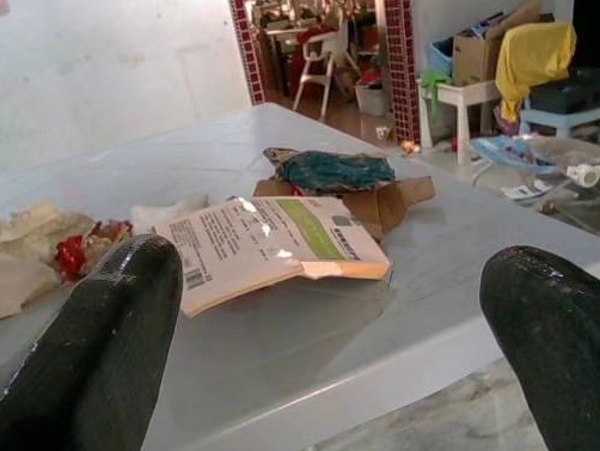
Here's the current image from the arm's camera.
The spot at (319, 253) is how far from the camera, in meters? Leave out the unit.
0.350

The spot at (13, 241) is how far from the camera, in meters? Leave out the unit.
0.457

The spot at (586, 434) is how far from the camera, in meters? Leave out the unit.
0.071

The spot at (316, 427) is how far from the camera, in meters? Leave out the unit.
0.294

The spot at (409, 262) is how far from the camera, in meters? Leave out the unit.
0.383

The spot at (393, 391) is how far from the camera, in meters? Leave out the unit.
0.308

